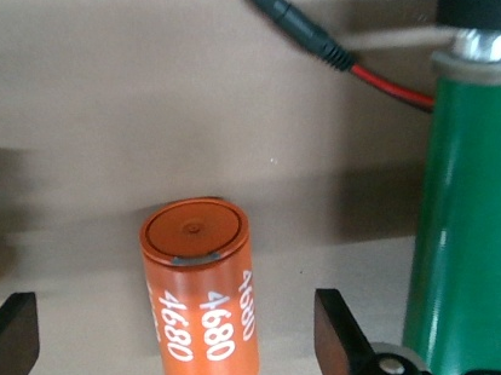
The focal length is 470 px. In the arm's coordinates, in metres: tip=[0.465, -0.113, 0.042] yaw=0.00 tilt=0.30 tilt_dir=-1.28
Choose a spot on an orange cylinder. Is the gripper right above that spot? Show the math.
Orange cylinder: at (195, 240)
Spot straight below the gripper: (177, 276)
Error right in the image ~ 0.008 m
Error up in the image ~ 0.007 m
Image right, in the arm's axes = (cos(yaw), sin(yaw)) = (cos(0.00), sin(0.00)) = (1.000, 0.000)
Image up, in the arm's axes = (-sin(yaw), cos(yaw)) = (0.000, 1.000)
Move = error right * image right + error up * image up = 0.008 * (1.000, 0.000) + 0.007 * (0.000, 1.000) = (0.008, 0.007) m
Target = tip + move = (0.465, -0.113) + (0.008, 0.007) = (0.473, -0.106) m
Distance to move = sqrt(0.008**2 + 0.007**2) = 0.011 m
Lined up (within 0.02 m)? 0.011 < 0.02, so yes
